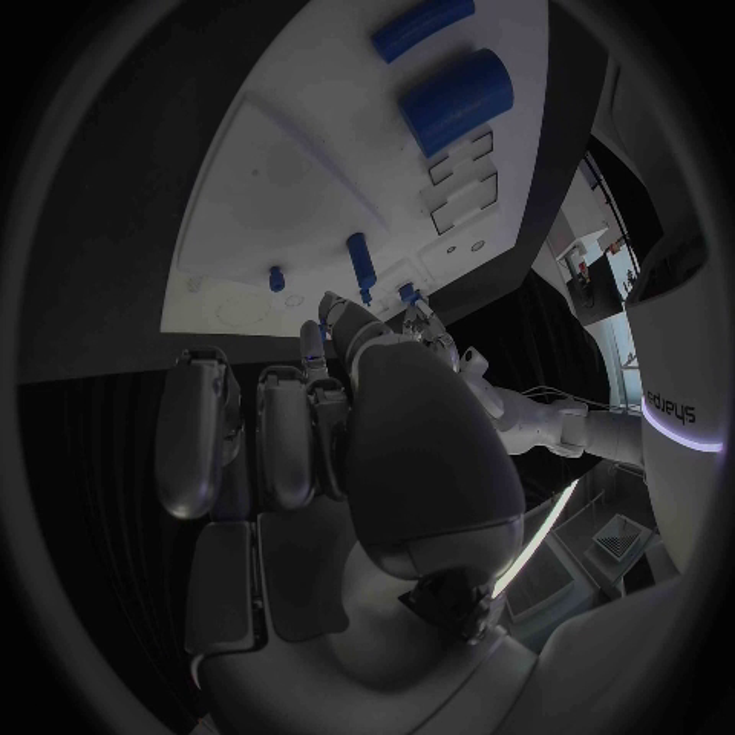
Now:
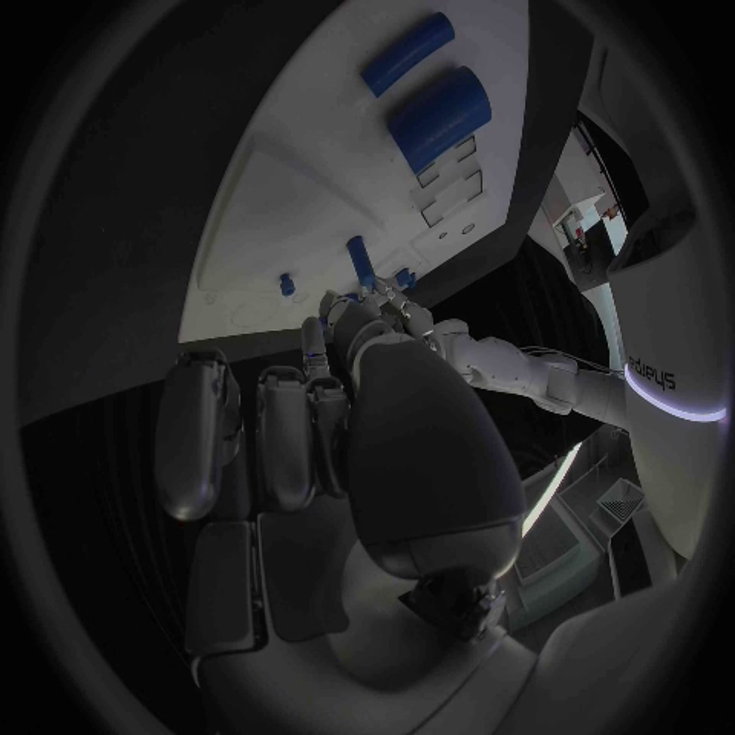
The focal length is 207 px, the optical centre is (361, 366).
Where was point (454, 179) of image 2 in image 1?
[468, 180]
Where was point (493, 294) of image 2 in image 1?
[495, 325]
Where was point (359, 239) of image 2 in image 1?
[360, 237]
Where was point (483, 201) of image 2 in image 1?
[495, 215]
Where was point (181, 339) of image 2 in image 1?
[163, 328]
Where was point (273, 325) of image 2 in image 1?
[264, 329]
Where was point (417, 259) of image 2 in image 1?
[422, 275]
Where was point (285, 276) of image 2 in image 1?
[275, 269]
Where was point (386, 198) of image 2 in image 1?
[393, 194]
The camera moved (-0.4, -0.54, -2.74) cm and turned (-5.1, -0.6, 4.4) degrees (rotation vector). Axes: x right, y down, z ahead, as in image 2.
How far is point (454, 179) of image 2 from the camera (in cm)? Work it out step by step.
Same point in image 1: (468, 180)
Lens distortion: too large to triangulate
Depth ~ 14.3 cm
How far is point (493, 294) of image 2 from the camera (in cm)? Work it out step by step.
Same point in image 1: (495, 325)
Lens distortion: too large to triangulate
Depth ~ 108.8 cm
